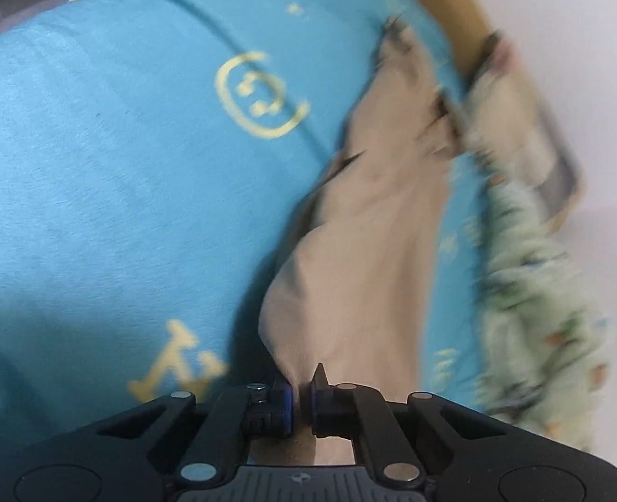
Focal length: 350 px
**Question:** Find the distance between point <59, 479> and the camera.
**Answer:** 4.2 centimetres

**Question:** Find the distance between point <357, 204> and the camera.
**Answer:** 26.4 centimetres

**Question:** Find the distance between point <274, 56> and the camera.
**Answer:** 26.2 centimetres

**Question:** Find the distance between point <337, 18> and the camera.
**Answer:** 36.8 centimetres

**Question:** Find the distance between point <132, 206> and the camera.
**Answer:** 15.6 centimetres

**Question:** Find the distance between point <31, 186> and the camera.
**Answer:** 11.9 centimetres

